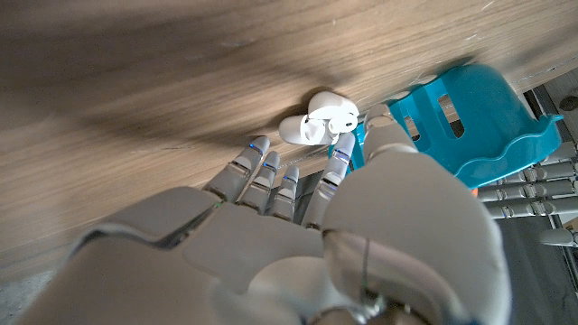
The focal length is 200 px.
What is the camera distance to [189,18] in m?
0.067

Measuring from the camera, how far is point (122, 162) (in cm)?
13.9

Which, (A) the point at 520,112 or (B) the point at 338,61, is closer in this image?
(B) the point at 338,61

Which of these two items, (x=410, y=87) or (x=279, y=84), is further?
(x=410, y=87)

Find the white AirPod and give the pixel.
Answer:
(342, 116)

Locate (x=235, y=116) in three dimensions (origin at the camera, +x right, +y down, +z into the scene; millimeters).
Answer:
(-39, -33, 135)

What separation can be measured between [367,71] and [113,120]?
0.507ft

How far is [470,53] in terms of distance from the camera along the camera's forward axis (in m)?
0.178

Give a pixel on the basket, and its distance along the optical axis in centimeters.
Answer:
[470, 118], 17.4 centimeters

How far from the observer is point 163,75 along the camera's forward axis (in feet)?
0.277

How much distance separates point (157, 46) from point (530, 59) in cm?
42.5

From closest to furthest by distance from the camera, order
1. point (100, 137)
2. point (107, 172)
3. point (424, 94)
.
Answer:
point (100, 137) → point (107, 172) → point (424, 94)

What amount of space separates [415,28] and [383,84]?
0.190 feet

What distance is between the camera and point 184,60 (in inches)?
3.21

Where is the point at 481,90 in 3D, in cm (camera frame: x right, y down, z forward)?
(16.3, -6.3, 17.3)

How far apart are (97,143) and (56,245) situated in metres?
0.327

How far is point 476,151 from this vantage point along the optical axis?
168mm

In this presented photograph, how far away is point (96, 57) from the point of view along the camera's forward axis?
0.223ft

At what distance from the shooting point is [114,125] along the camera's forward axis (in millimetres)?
103
